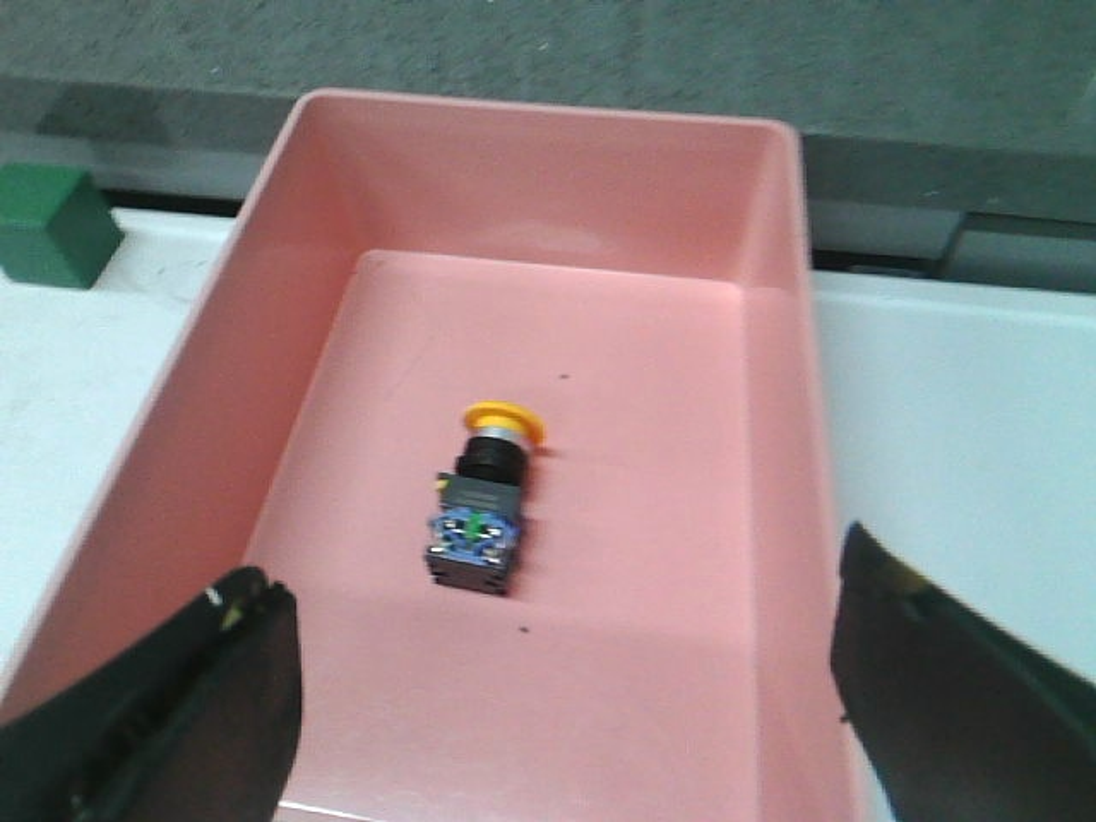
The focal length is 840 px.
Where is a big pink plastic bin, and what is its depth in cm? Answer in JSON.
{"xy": [432, 257], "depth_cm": 48.0}
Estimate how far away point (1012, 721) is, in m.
0.075
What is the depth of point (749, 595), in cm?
35.3
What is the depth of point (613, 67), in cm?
44.5
